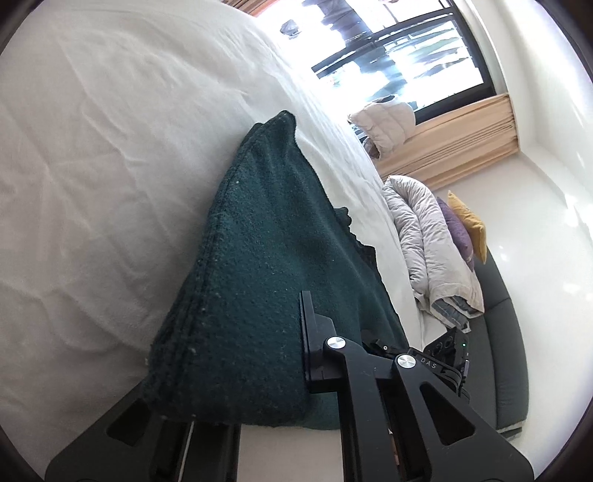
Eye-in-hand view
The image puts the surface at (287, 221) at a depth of 0.18 m.
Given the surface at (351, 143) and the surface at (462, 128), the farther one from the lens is the surface at (462, 128).
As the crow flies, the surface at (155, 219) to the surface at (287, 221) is 0.10 m.
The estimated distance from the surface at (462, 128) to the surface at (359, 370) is 2.79 m.
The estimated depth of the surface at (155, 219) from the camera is 0.09 m.
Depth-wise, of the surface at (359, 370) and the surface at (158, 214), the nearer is the surface at (359, 370).
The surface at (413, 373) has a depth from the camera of 0.06 m.
